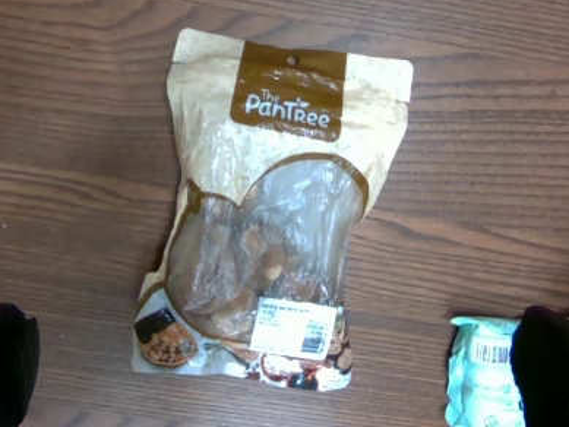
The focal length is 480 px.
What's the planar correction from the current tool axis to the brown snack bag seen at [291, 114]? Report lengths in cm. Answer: 1.8 cm to the right, 3.0 cm down
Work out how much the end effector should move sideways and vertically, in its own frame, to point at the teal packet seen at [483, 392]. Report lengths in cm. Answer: 14.8 cm to the right, 20.2 cm down
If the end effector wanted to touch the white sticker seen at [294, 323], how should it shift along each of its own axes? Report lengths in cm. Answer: 2.0 cm to the right, 14.6 cm down, 15.1 cm forward
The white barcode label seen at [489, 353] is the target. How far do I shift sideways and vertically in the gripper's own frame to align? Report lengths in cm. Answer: 15.2 cm to the right, 18.0 cm down
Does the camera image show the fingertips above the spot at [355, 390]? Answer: yes
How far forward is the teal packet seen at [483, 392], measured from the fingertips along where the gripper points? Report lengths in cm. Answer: 14.5 cm
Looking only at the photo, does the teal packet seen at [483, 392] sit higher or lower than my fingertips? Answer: lower
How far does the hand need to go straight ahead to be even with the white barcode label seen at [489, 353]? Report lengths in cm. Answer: 15.8 cm
